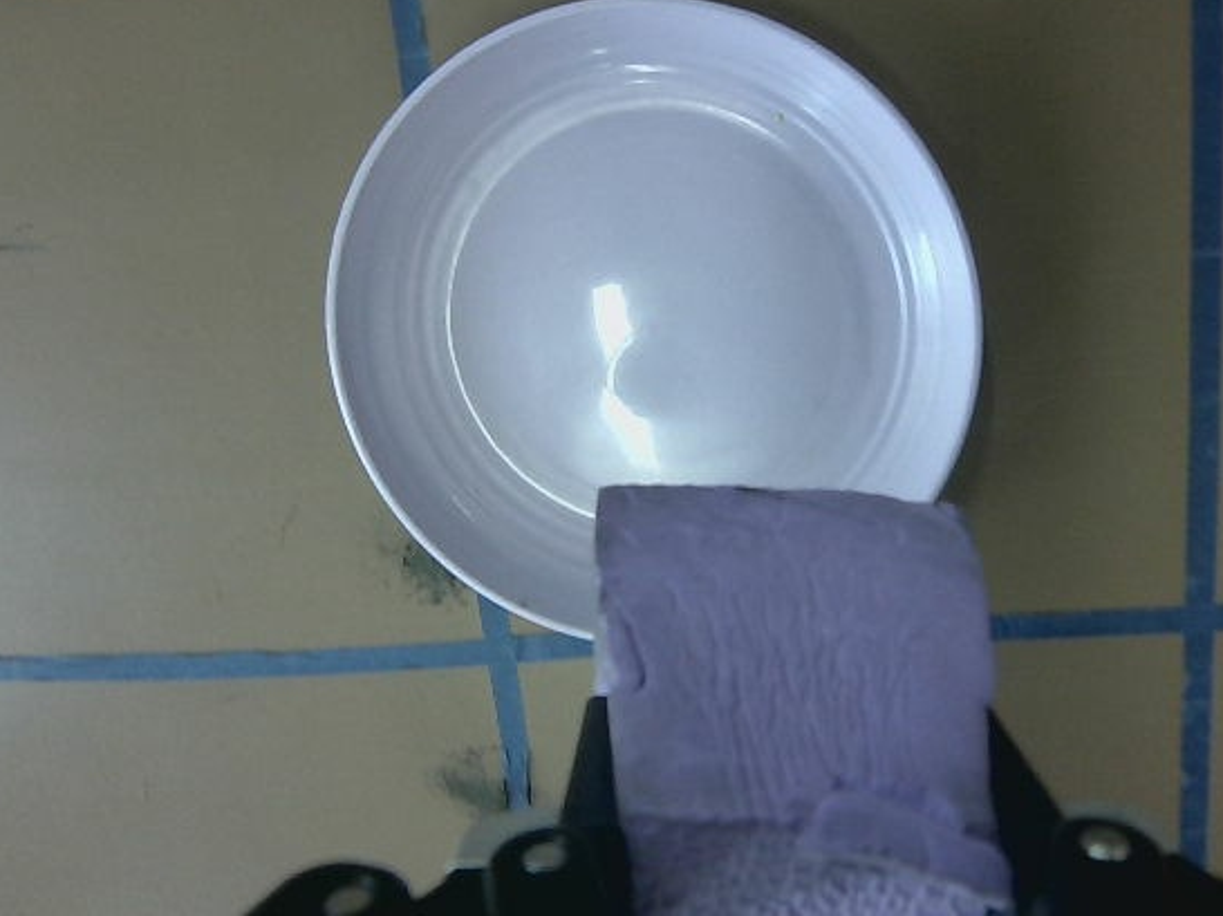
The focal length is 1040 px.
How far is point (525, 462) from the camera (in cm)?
34.8
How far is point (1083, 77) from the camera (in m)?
0.31
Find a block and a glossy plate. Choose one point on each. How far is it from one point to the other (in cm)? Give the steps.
Block: at (791, 673), depth ≈ 14.4 cm
Glossy plate: at (408, 381), depth ≈ 33.6 cm
Difference across the image ≈ 11.6 cm
Depth difference = 33.6 - 14.4 = 19.2 cm
Distance = sqrt(difference across the image^2 + depth difference^2) = sqrt(11.6^2 + 19.2^2) = 22.4 cm
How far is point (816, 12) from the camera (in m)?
0.31
